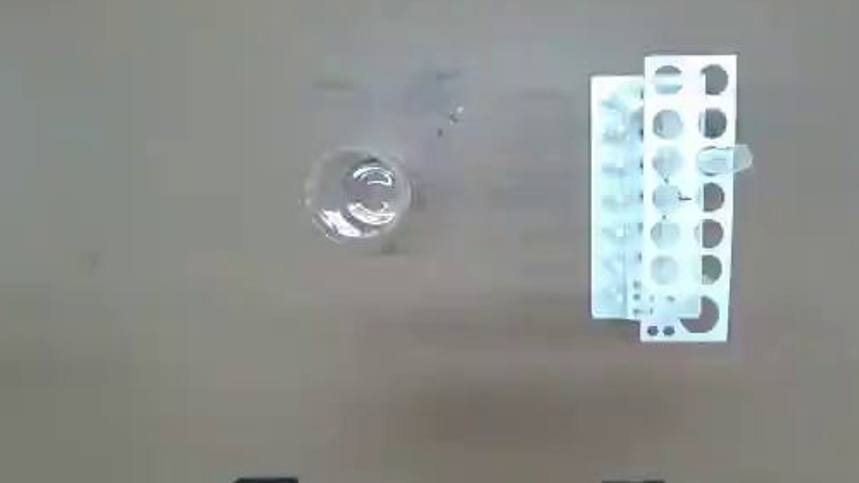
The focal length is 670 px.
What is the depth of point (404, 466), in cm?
65.4
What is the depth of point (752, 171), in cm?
60.5
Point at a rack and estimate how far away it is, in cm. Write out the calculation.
Position in the image: (668, 195)
Opposite edges: (664, 56), (664, 340)
Apparent size = 340 - 56 = 284 px
Real size ≈ 22.0 cm
Distance = focal length * real size / apparent size = 670 * 22.0 / 284 = 51.9 cm
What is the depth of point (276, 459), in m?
0.655
